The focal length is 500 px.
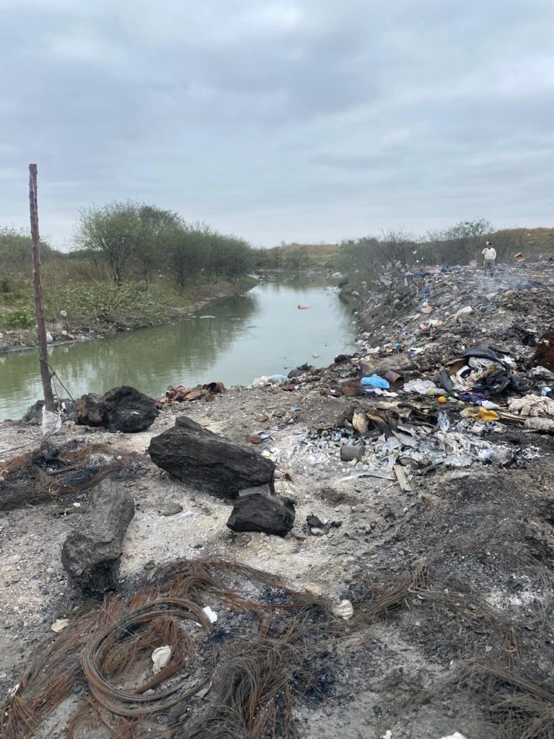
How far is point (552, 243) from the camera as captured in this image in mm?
37625

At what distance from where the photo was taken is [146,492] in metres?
4.65

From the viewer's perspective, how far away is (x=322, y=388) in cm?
780

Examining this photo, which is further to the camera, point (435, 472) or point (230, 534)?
point (435, 472)

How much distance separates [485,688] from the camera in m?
2.38

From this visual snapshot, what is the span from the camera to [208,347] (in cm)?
1736

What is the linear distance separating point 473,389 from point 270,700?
557cm

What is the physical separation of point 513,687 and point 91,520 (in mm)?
2812

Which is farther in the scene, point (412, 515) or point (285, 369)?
point (285, 369)

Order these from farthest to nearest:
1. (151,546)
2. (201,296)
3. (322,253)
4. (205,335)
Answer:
(322,253) → (201,296) → (205,335) → (151,546)

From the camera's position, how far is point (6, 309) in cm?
1830

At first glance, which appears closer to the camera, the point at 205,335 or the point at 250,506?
the point at 250,506

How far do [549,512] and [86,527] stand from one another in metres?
3.50

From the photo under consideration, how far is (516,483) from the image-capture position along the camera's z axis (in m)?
4.32

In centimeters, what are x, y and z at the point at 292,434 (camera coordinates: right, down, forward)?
(19, 78, 599)

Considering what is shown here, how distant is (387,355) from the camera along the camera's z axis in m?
10.2

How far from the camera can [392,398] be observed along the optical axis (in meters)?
7.06

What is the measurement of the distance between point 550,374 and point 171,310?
19.6 m

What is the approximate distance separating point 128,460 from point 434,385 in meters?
4.57

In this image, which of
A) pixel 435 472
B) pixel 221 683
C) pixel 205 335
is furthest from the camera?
pixel 205 335

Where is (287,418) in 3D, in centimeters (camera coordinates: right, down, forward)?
(14, 65, 652)

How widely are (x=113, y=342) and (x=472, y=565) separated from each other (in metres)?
16.6

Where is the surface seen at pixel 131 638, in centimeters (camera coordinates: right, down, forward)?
(-82, 152, 281)
